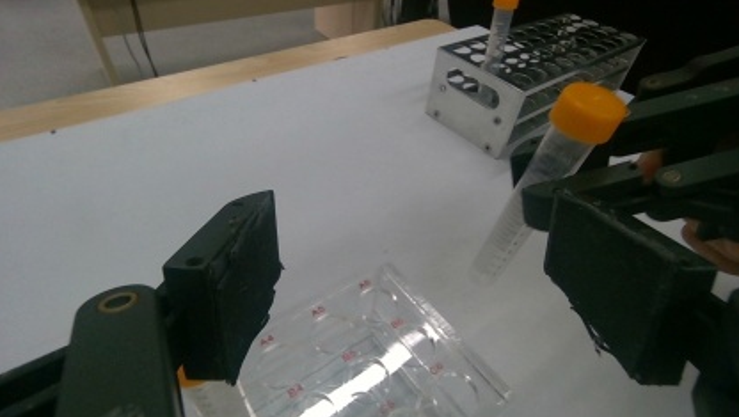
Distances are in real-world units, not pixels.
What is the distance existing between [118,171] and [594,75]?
0.467 meters

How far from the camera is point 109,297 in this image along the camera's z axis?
65 mm

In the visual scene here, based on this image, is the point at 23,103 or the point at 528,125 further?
the point at 23,103

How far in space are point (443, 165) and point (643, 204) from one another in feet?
0.753

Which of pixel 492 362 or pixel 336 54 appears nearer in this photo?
pixel 492 362

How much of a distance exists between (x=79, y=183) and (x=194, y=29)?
224.9 centimetres

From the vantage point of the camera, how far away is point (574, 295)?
9.1cm

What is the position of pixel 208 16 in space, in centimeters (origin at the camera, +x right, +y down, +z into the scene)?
(-58.4, -69.7, 139.1)

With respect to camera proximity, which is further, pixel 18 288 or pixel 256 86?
pixel 256 86

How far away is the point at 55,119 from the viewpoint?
1.284 ft

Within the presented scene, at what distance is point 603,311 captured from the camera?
0.267 ft

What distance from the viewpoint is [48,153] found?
1.068 ft

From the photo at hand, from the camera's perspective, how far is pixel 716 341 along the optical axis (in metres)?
0.060

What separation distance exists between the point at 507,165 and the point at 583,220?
0.962 feet

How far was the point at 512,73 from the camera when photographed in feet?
1.117

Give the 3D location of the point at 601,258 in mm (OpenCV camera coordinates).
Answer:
(50, 11, 82)

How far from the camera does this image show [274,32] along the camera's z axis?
2220mm

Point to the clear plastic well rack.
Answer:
(370,350)
